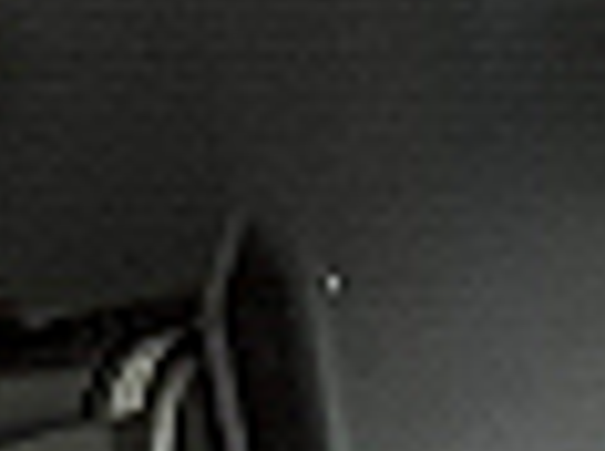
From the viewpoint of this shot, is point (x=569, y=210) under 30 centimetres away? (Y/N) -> N
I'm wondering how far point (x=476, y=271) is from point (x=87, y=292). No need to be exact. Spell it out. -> twenty-three centimetres
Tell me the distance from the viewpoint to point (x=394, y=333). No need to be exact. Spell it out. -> forty-three centimetres
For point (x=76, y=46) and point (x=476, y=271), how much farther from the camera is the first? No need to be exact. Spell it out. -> thirteen centimetres
